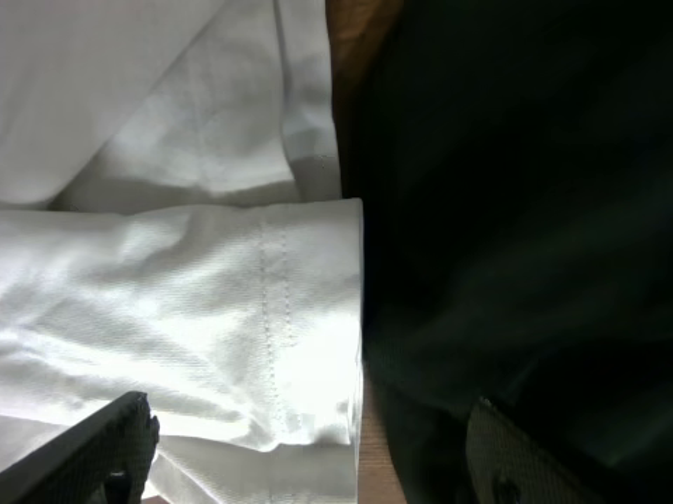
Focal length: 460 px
The photo places the point at 567,182 at a depth of 10.9 cm.
distance from the point at 362,434 to the point at 586,81 is roughly 12.7 cm
The point at 586,81 sits 10.4 cm from the camera.
Measured from the camera, the point at 527,32 is 10.3 cm away.
The distance between the camera and the point at 425,303 comes out to 11.9 cm.
Between the point at 362,434 and the point at 519,52, the nearer to the camera turns out to be the point at 519,52.
